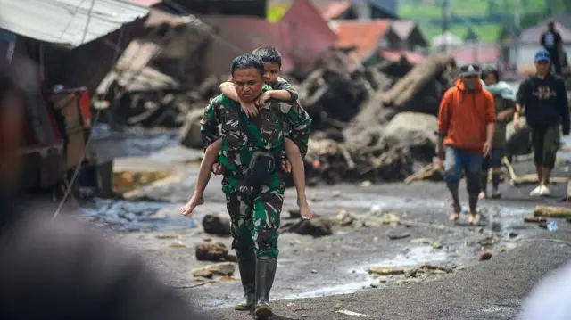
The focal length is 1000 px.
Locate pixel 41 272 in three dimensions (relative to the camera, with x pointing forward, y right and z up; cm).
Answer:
(112, -27, -13)

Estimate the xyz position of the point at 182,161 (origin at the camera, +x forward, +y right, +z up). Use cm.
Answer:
(2159, -223, -4)

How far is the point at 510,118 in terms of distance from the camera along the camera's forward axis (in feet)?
43.9

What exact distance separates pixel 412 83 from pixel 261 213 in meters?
16.3

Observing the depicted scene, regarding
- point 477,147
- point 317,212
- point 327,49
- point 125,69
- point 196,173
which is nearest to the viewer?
point 477,147

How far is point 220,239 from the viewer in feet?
36.1

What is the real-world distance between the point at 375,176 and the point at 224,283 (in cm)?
904

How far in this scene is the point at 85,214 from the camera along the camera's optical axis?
12.5 metres

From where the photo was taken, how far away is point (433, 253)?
997 cm

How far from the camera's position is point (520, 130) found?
16.4 m

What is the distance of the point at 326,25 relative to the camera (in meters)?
51.2

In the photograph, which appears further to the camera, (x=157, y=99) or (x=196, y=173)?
(x=157, y=99)

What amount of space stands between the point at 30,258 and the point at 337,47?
4536cm

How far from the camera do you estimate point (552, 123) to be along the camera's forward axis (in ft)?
42.9

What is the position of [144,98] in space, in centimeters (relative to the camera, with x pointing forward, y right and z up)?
(3388, -480, 209)

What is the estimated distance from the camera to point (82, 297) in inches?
44.7

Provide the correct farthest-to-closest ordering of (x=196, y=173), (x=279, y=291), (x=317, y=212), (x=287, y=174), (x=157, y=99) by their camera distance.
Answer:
(x=157, y=99)
(x=196, y=173)
(x=317, y=212)
(x=279, y=291)
(x=287, y=174)

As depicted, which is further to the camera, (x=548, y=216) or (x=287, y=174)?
(x=548, y=216)

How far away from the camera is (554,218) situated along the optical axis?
11.4m

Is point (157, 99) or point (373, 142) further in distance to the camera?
point (157, 99)

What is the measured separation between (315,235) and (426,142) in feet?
26.2

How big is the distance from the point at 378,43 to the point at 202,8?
59.5 feet

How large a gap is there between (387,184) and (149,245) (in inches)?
282
